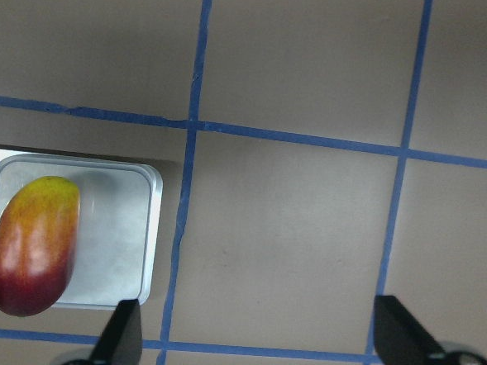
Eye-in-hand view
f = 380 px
How far away from the fingertips is the scale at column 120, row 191? Answer in a sentence. From the end effector fingertips to the scale it is 0.237 m.
How far away from the fingertips is the mango? Answer in a sentence. From the end effector fingertips to the mango it is 0.209 m.
